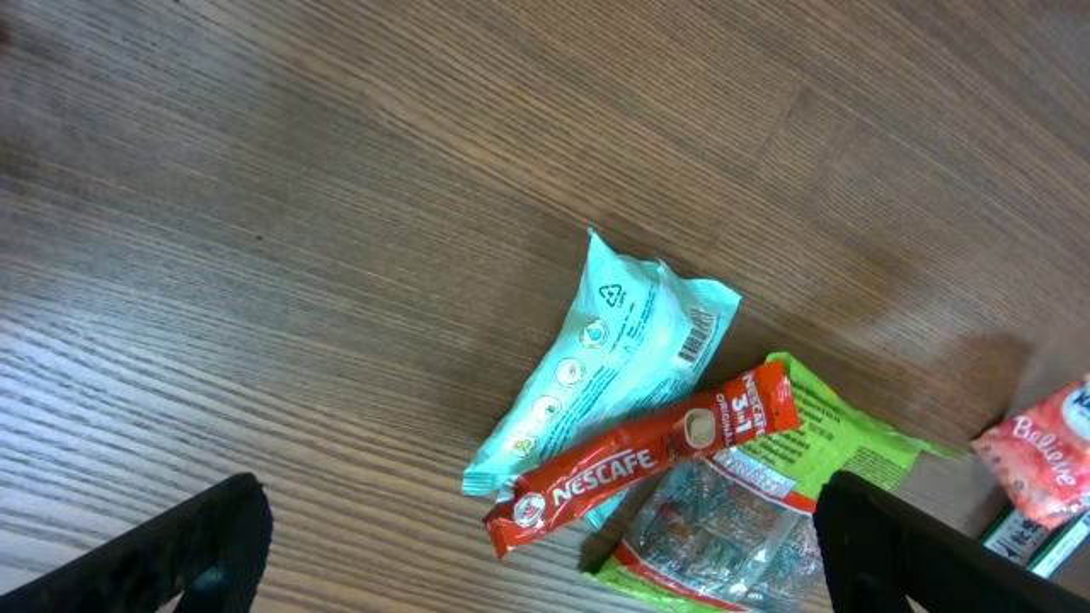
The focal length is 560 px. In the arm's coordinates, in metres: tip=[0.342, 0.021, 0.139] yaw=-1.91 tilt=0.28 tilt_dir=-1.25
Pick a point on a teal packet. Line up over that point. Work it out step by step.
Teal packet: pixel (625, 360)
Going straight down, the gripper lands at: (463, 288)
Offset right in the image ≈ 0.063 m
Offset up in the image ≈ -0.025 m
Image right, in the arm's axes = (cos(yaw), sin(yaw)) = (cos(-1.91), sin(-1.91)) = (-0.333, -0.943)
Image up, in the arm's axes = (-sin(yaw), cos(yaw)) = (0.943, -0.333)
Move = offset right * image right + offset up * image up = 0.063 * (-0.333, -0.943) + (-0.025) * (0.943, -0.333) = (-0.045, -0.051) m
Goal = tip + move = (0.342, 0.021) + (-0.045, -0.051) = (0.297, -0.030) m
Length of the move = sqrt((-0.045)^2 + (-0.051)^2) = 0.068 m
Lined up before moving (within 0.02 m)? 0.068 >= 0.02, so no
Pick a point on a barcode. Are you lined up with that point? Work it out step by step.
Barcode: pixel (702, 317)
Going straight down, the gripper lands at: (463, 288)
Offset right in the image ≈ 0.101 m
Offset up in the image ≈ -0.012 m
Image right, in the arm's axes = (cos(yaw), sin(yaw)) = (cos(-1.91), sin(-1.91)) = (-0.333, -0.943)
Image up, in the arm's axes = (-sin(yaw), cos(yaw)) = (0.943, -0.333)
Move = offset right * image right + offset up * image up = 0.101 * (-0.333, -0.943) + (-0.012) * (0.943, -0.333) = (-0.045, -0.091) m
Goal = tip + move = (0.342, 0.021) + (-0.045, -0.091) = (0.297, -0.070) m
Length of the move = sqrt((-0.045)^2 + (-0.091)^2) = 0.102 m
Lined up (within 0.02 m)? 0.102 >= 0.02, so no
